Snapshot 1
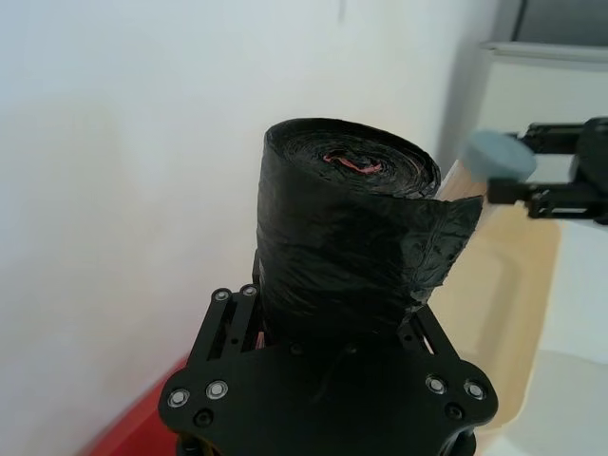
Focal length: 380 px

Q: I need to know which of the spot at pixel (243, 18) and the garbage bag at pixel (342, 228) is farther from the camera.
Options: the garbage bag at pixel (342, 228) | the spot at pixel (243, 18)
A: the spot at pixel (243, 18)
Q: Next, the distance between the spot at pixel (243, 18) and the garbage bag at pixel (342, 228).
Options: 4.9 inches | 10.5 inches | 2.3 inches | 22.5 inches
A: 10.5 inches
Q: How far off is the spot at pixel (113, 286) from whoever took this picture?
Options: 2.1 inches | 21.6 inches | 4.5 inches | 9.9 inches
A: 9.9 inches
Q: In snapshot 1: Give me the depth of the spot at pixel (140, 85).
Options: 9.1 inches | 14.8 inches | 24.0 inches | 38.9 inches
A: 9.1 inches
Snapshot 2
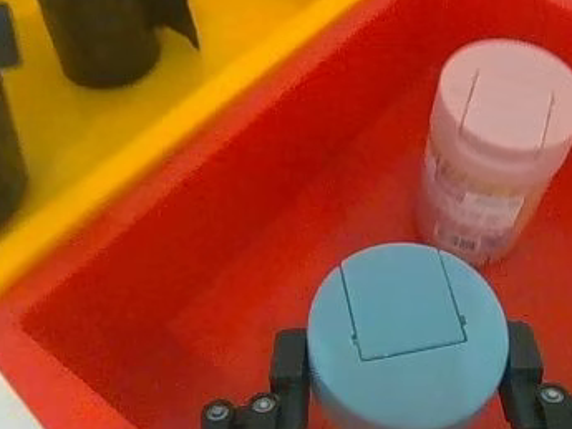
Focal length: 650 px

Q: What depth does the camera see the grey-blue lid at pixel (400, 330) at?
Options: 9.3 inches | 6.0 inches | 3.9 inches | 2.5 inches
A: 6.0 inches
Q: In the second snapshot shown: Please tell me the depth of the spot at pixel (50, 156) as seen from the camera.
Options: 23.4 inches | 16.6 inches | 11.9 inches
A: 11.9 inches
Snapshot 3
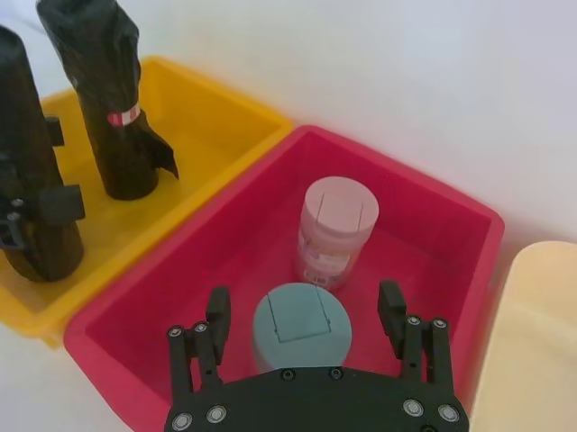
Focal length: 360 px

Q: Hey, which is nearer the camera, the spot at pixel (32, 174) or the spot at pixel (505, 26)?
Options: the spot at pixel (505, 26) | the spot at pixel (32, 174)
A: the spot at pixel (32, 174)
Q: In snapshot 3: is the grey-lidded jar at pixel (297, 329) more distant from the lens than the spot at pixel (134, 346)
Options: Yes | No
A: No
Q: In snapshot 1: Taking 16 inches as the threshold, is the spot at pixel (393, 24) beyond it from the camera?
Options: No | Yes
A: Yes
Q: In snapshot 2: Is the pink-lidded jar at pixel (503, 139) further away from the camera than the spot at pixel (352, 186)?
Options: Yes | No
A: No
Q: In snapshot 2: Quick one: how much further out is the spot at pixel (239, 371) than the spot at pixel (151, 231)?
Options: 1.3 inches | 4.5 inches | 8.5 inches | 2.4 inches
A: 1.3 inches
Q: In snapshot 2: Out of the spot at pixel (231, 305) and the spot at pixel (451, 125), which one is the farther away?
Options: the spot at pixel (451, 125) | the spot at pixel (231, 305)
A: the spot at pixel (231, 305)
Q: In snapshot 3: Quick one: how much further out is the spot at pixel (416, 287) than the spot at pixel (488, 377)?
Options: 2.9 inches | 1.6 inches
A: 1.6 inches
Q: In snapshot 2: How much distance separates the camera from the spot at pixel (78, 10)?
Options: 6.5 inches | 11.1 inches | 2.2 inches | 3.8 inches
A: 11.1 inches
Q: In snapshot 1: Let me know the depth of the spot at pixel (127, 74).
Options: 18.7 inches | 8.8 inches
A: 8.8 inches
